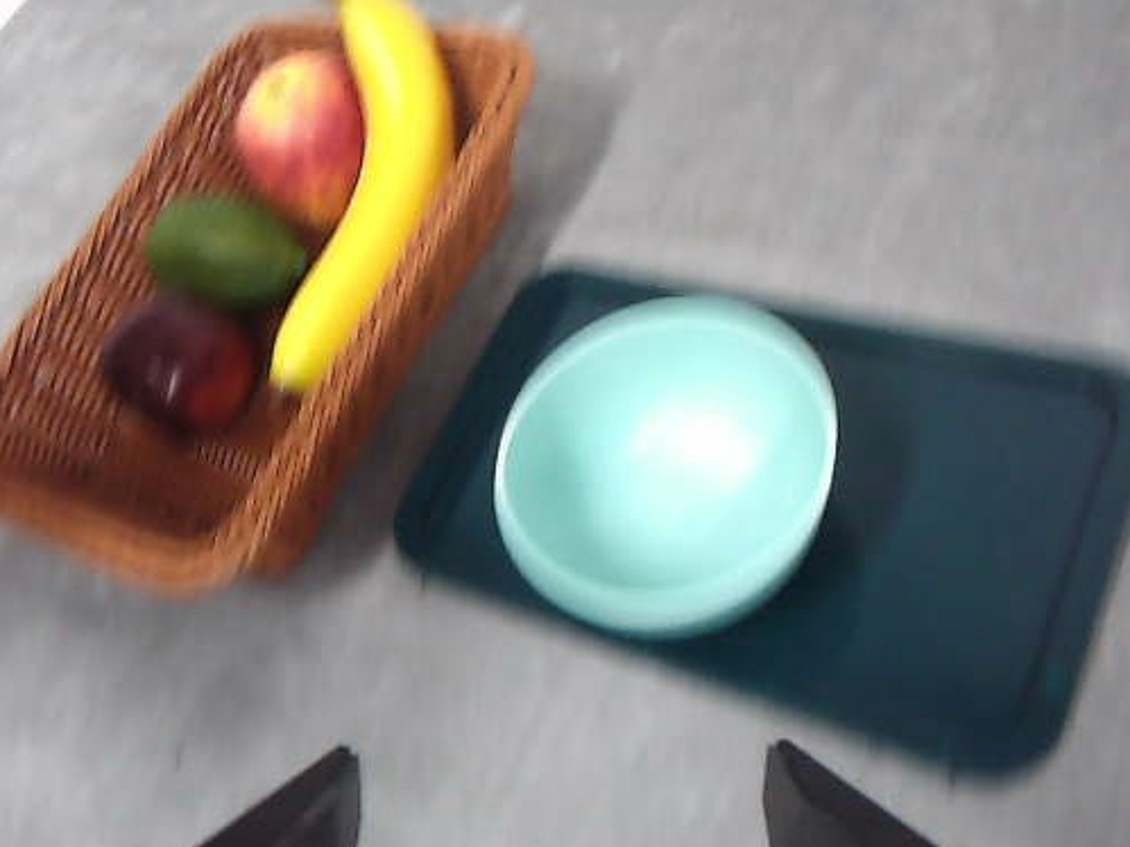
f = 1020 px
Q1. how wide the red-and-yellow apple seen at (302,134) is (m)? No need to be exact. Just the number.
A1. 0.06

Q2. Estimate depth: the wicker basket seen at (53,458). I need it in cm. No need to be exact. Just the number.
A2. 50

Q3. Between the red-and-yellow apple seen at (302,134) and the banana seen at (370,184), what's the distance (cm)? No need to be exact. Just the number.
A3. 4

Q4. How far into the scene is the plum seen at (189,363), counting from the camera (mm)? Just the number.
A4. 457

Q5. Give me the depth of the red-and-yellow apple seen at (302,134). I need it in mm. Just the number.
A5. 479

